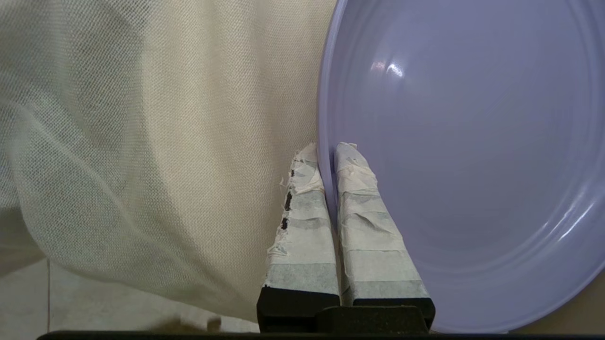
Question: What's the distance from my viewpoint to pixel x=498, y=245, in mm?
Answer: Roughly 186mm.

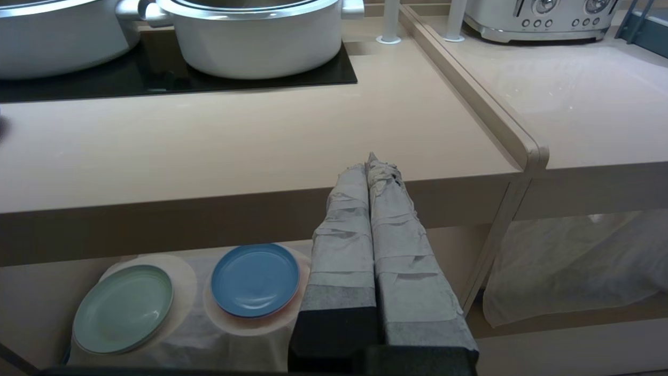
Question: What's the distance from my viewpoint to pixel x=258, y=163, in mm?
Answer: Roughly 425mm.

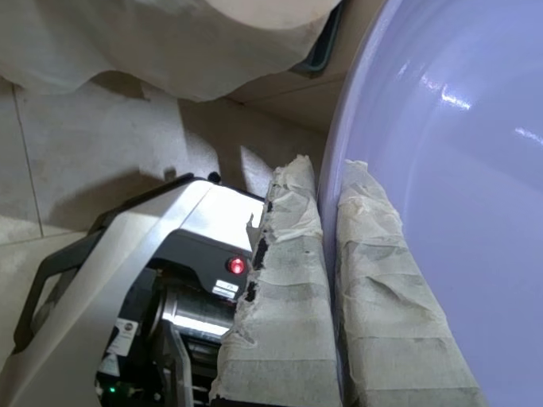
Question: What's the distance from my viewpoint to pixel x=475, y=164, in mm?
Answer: Roughly 167mm.

